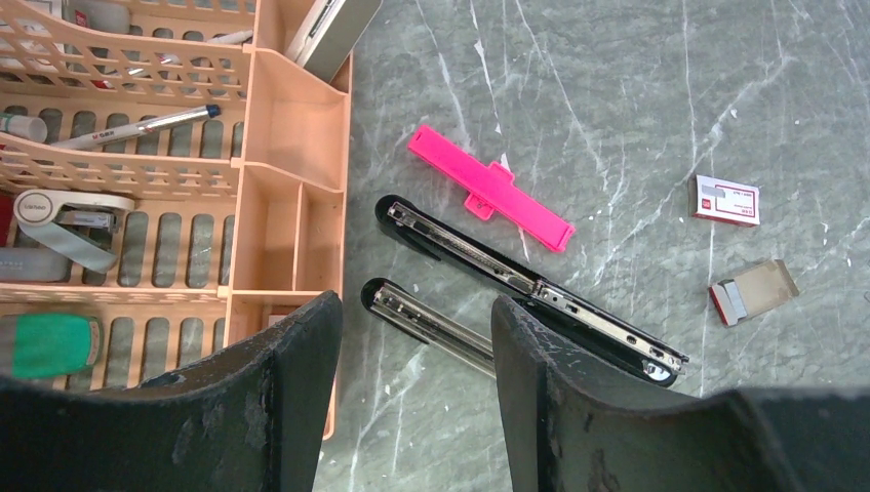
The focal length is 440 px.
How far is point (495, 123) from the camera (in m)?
0.405
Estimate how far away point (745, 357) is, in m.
0.400
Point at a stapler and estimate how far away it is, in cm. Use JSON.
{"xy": [49, 209], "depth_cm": 30.0}
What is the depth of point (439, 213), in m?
0.379
